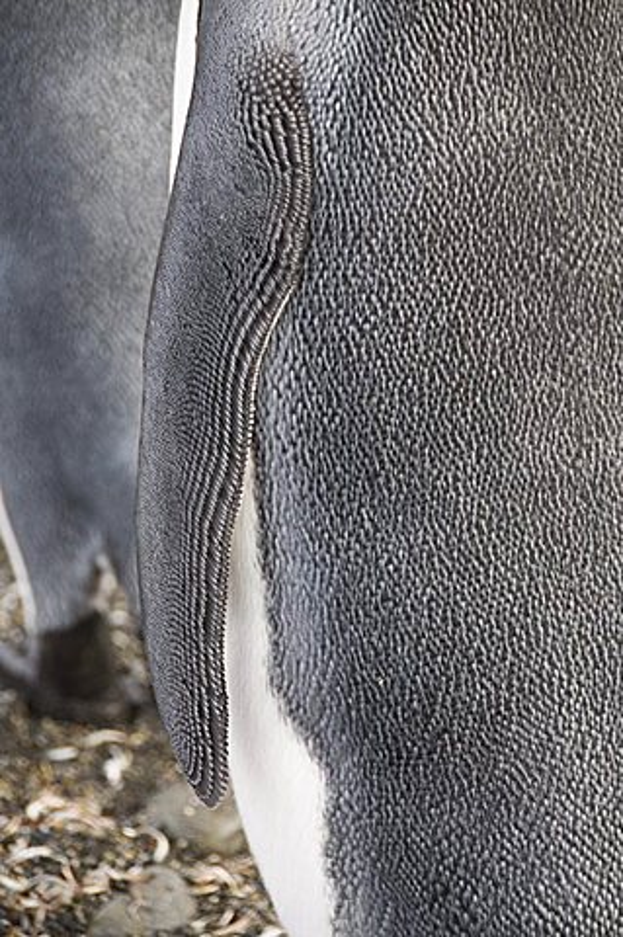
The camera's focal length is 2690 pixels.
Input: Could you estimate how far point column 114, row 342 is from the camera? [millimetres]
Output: approximately 1267 millimetres
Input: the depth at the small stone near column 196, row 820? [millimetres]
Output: approximately 1302 millimetres
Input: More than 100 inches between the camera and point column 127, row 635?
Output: no
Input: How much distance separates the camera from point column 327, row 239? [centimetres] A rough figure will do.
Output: approximately 92 centimetres
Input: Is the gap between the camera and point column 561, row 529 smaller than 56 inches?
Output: yes
